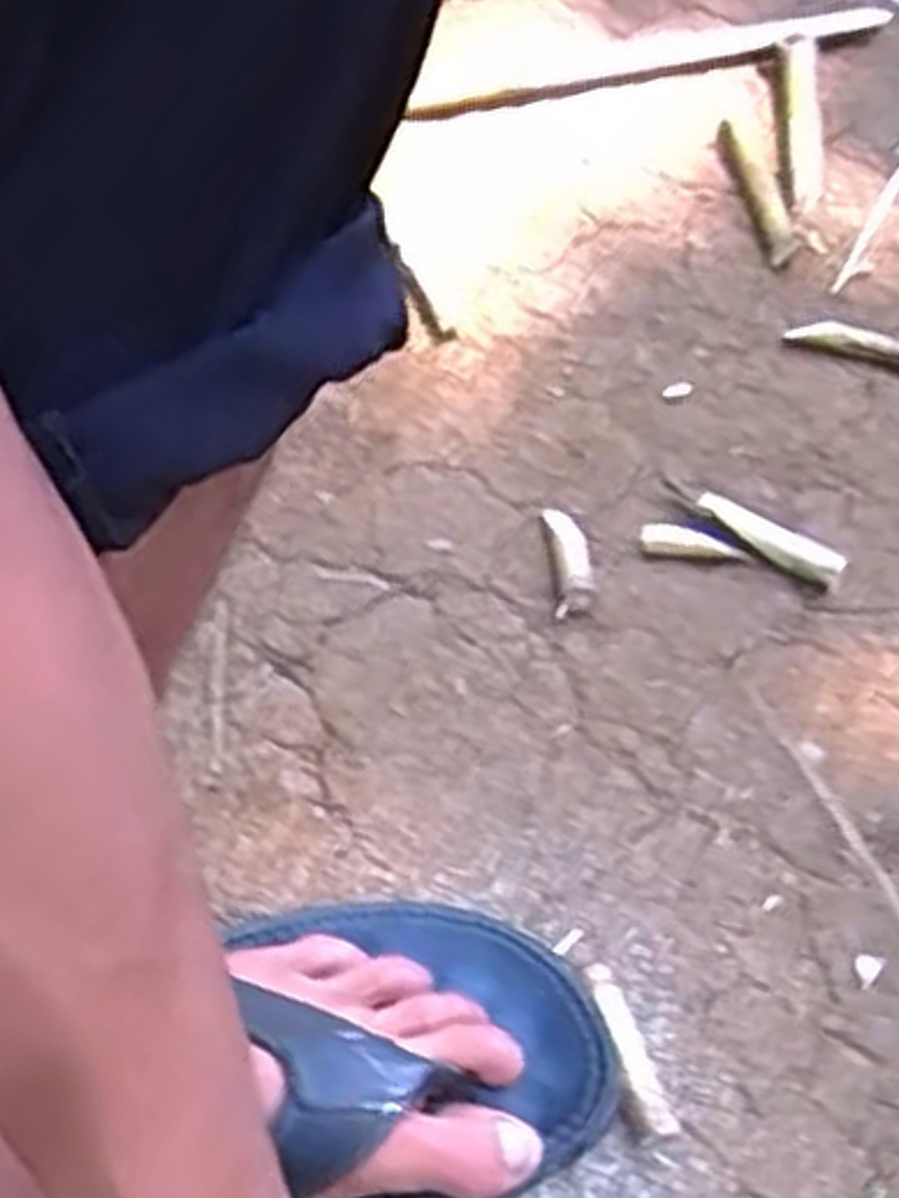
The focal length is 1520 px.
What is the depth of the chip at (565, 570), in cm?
64.0
